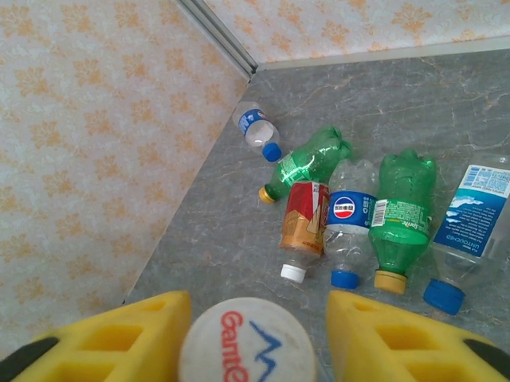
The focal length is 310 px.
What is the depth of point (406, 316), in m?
0.073
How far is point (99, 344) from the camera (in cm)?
6.9
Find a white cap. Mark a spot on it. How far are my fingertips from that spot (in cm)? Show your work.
Where the fingertips would meet: at (259, 305), depth: about 9.3 cm
White cap: at (248, 346), depth: about 7.0 cm
Ahead = object depth - fingertip depth = 7.0 - 9.3 = -2.3 cm
Right of the fingertips: about -0.3 cm
Down from the fingertips: about 0.1 cm
Total distance = sqrt(ahead^2 + right^2 + down^2) = sqrt((-2.3)^2 + (-0.3)^2 + 0.1^2) = 2.3 cm
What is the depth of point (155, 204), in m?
0.740
